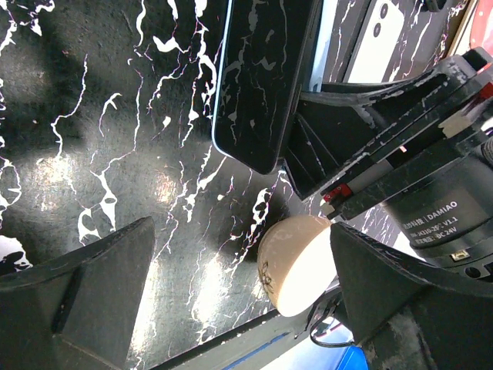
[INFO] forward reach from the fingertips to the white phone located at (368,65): 23 centimetres.
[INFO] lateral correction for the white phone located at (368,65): Right: 13 centimetres.
